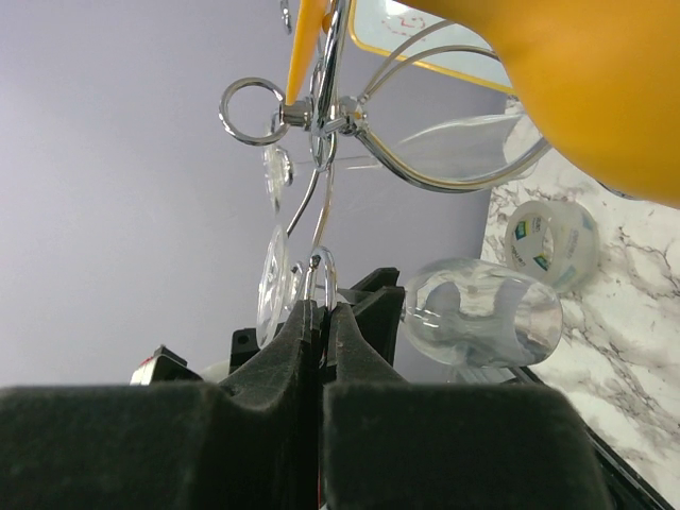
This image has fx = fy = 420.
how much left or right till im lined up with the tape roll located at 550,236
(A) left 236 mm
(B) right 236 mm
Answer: B
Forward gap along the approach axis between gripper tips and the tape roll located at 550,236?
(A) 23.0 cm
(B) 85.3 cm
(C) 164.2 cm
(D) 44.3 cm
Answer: A
